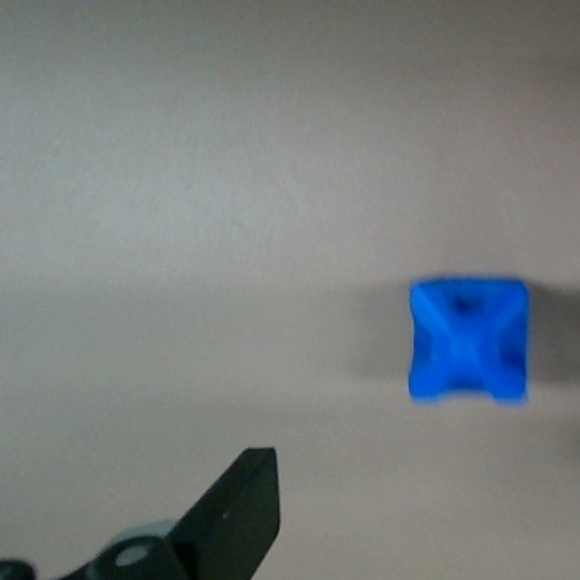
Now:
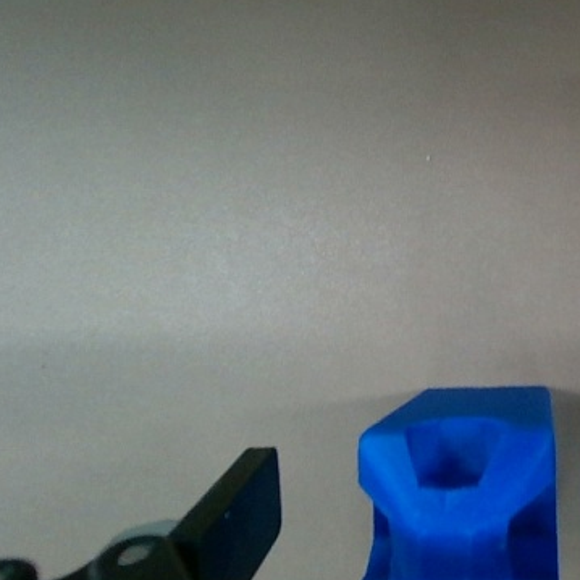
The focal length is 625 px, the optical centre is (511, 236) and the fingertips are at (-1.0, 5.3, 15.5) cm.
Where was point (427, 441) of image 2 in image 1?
[449, 293]
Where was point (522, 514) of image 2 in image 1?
[507, 330]
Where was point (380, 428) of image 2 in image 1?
[421, 280]
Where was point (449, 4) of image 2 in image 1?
out of view
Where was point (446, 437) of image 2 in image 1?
[459, 292]
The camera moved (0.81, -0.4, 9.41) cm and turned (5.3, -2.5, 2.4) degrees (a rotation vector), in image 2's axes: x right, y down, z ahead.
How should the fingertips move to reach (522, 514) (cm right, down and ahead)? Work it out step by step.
Same point in image 1: (507, 330)
Lens distortion: small
Corrected for the turn = (507, 330) rotated by (-5.3, 2.5, -2.4) degrees = (540, 390)
Shift in y = 390 - 514 = -124 px
Pixels from centre = 390 - 236 = 154 px
Depth = (focal length × move down - pixels from centre × move ahead) / shift = (625 × (-0.4) - 154 × 9.41) / (-124) = (-250 - 1449.14) / (-124) = -1699.14 / (-124) = 13.7 cm
Right of the camera = (x - centre x) × depth / focal length = (522 - 511) × 13.7 / 625 = 0.2 cm
Down from the camera = (y - centre y) × depth / focal length = (514 - 236) × 13.7 / 625 = 6.1 cm
Offset = (right, down, depth) - fingertips = (0.2, 6.1, 13.7) - (-1.0, 5.3, 15.5) = (1.2, 0.8, -1.8) cm
Between the fingers? yes
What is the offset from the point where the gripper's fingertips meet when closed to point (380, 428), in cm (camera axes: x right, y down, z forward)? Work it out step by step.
Same point in image 1: (421, 280)
Lens distortion: small
Corrected for the turn = (421, 280) rotated by (-5.3, 2.5, -2.4) degrees = (451, 341)
Shift in y = 341 - 428 = -87 px
Pixels from centre = 341 - 236 = 105 px
Depth = (focal length × move down - pixels from centre × move ahead) / shift = (625 × (-0.4) - 105 × 9.41) / (-87) = (-250 - 988.05) / (-87) = -1238.05 / (-87) = 14.2 cm
Right of the camera = (x - centre x) × depth / focal length = (380 - 511) × 14.2 / 625 = -3.0 cm
Down from the camera = (y - centre y) × depth / focal length = (428 - 236) × 14.2 / 625 = 4.4 cm
Offset = (right, down, depth) - fingertips = (-3.0, 4.4, 14.2) - (-1.0, 5.3, 15.5) = (-2.0, -0.9, -1.3) cm
Between the fingers? maybe
